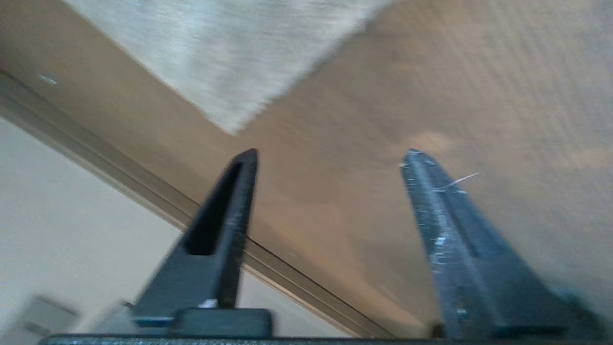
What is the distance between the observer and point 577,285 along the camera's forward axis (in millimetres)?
323

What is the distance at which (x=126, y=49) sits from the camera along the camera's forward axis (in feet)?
1.100

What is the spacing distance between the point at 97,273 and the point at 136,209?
0.145 meters

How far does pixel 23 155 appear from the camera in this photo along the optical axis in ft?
1.951

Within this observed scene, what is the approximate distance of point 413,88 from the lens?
0.223 m

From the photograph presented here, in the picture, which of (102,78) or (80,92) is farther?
(80,92)

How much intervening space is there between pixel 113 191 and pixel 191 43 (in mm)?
522

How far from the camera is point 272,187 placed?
485mm

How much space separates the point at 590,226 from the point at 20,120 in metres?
0.878

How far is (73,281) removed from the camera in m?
0.599

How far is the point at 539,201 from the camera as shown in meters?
0.256

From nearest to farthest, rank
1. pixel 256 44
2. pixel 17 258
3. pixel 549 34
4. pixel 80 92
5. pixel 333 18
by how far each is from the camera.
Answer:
1. pixel 549 34
2. pixel 333 18
3. pixel 256 44
4. pixel 80 92
5. pixel 17 258

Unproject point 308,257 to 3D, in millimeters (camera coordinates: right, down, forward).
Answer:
(4, 187, 711)

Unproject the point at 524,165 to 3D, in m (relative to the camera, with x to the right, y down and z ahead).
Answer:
(0.166, -0.009, 0.233)

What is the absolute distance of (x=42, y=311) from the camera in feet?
1.863

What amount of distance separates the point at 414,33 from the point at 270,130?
0.200 m

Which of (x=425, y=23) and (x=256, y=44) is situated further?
(x=256, y=44)

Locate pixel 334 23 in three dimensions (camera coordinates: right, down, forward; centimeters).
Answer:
(1.8, -9.9, 19.8)

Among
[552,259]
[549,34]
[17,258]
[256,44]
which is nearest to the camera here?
[549,34]

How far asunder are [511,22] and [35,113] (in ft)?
2.581

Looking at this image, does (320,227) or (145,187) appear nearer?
(320,227)

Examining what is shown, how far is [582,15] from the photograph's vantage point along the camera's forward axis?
147 millimetres

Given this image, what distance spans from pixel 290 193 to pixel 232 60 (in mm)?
243
